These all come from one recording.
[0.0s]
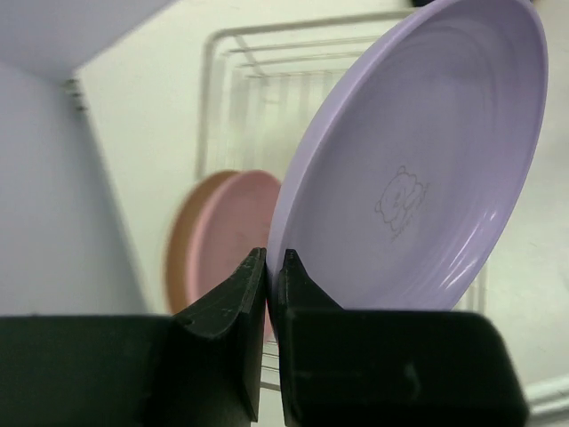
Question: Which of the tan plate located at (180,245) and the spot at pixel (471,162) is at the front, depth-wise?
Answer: The spot at pixel (471,162)

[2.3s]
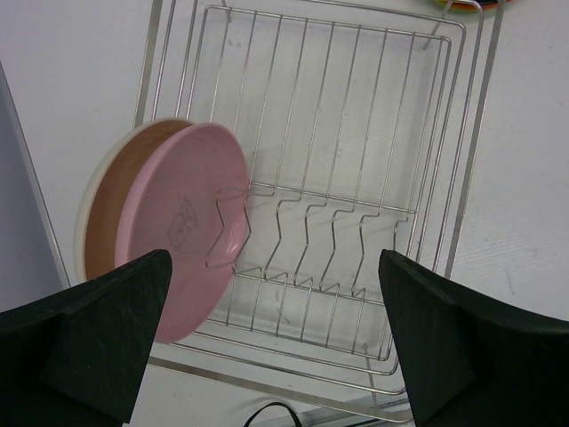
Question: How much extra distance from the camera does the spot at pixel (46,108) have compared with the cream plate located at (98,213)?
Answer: 0.203 metres

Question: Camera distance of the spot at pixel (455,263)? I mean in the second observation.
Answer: 0.399 metres

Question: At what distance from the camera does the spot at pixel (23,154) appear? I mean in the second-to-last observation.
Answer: 0.497 metres

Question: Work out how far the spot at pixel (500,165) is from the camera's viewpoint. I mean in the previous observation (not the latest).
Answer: 0.218 metres

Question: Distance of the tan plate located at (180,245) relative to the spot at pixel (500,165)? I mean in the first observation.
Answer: 0.245 metres

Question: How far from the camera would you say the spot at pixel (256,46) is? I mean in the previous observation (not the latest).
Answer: 0.492 metres

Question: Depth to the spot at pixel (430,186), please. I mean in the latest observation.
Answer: 0.397 metres

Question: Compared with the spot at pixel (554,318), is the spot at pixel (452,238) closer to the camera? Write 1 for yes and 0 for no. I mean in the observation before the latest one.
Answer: 1

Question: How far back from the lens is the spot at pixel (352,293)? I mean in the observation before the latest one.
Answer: 0.197 metres

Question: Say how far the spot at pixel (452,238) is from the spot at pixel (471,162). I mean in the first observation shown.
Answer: 0.052 metres

